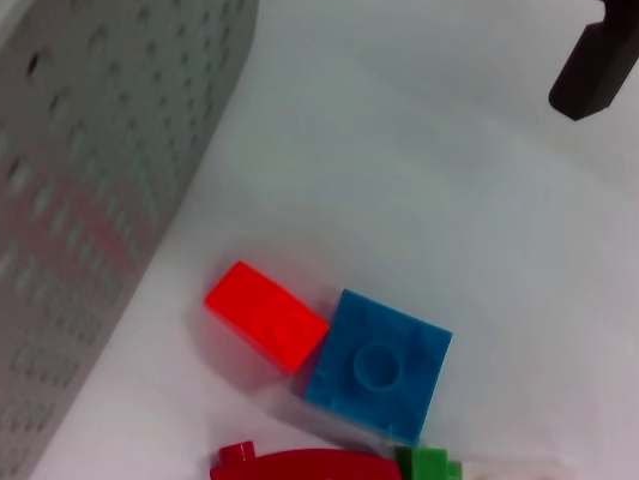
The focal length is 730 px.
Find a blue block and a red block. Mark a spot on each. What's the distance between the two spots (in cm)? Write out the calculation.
Blue block: pixel (377, 372), depth ≈ 19.7 cm
Red block: pixel (261, 311), depth ≈ 19.4 cm
Gap across the image ≈ 3.5 cm
Depth gap = 19.7 − 19.4 = 0.3 cm
Straight-line distance = √(gap across the image² + depth gap²) = √(3.5² + 0.3²) = 3.5 cm
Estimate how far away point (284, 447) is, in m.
0.199
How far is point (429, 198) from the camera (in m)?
0.223
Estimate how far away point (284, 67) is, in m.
0.233
